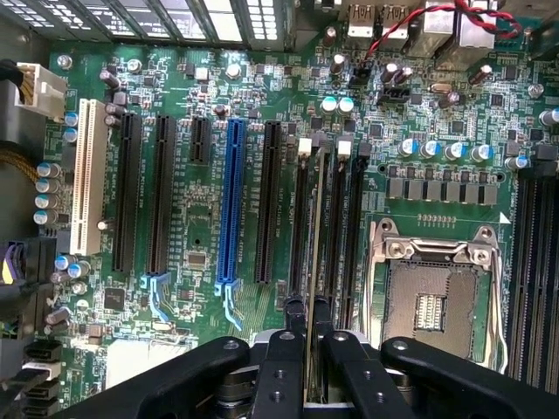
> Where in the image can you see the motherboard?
(193, 253)
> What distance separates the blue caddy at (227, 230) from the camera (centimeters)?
There isn't a blue caddy in this view.
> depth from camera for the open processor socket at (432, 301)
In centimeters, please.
That's 19.3 cm.
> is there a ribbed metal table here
Nope
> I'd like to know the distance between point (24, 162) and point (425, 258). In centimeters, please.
Just about 23.2 cm.
